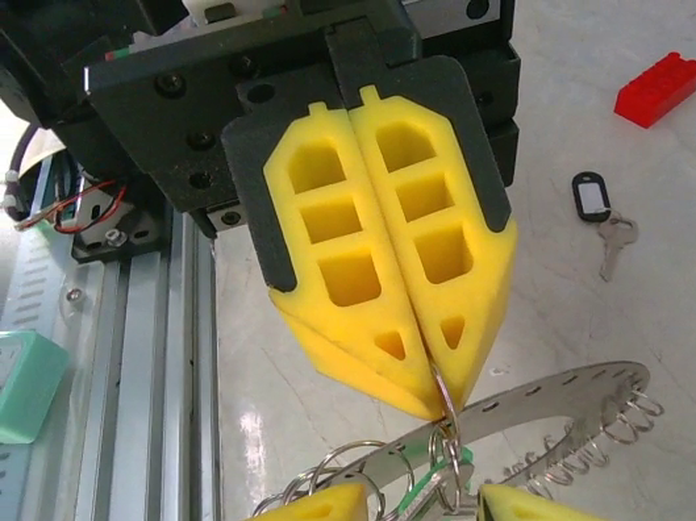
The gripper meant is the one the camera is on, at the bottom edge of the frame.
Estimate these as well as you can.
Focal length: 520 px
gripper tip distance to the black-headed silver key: 0.310 m
